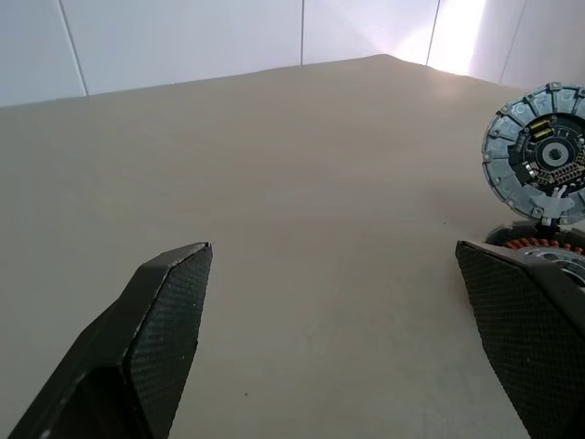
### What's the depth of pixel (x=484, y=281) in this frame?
Its depth is about 8.9 cm.

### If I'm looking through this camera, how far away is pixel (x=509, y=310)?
The depth is 7.7 cm.

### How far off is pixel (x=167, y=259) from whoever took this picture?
8.2 cm.

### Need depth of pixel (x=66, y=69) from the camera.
46.2 cm from the camera.

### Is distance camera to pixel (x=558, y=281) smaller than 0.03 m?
No.

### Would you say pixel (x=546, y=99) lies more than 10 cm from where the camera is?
Yes.

